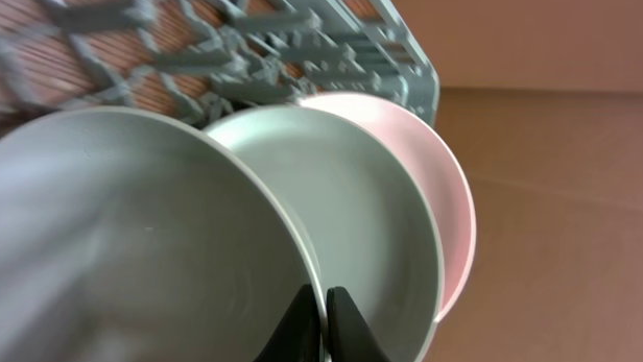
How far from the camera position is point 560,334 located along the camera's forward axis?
1.866ft

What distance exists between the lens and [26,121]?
17.7cm

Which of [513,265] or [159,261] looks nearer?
[159,261]

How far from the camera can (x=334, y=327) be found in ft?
0.225

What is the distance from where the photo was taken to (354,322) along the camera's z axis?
0.070 m

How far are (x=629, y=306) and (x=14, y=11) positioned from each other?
2.585ft

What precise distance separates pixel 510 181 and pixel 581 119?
0.157m

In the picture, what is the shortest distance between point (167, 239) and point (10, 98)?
0.119 m

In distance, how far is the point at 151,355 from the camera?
13.6 centimetres

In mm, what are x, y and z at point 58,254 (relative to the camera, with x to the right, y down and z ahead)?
(-99, 28, 127)

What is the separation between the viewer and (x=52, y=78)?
0.184 metres

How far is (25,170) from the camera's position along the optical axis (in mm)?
108

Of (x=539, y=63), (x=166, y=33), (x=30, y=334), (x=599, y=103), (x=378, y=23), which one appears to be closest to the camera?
(x=30, y=334)

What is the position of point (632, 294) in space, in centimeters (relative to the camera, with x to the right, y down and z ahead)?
(49.1, 18.0, 53.1)

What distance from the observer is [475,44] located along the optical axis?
511mm

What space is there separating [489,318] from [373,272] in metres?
0.548

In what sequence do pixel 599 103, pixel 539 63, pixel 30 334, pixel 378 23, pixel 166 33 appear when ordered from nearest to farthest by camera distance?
pixel 30 334 → pixel 166 33 → pixel 378 23 → pixel 539 63 → pixel 599 103

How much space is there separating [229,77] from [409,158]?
15.2 cm

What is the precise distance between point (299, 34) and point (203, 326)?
269 mm

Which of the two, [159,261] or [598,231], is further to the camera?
[598,231]

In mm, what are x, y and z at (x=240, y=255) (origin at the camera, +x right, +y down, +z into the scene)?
(-32, 30, 135)

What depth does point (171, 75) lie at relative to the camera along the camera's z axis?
0.238 metres

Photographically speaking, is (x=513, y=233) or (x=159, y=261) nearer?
(x=159, y=261)
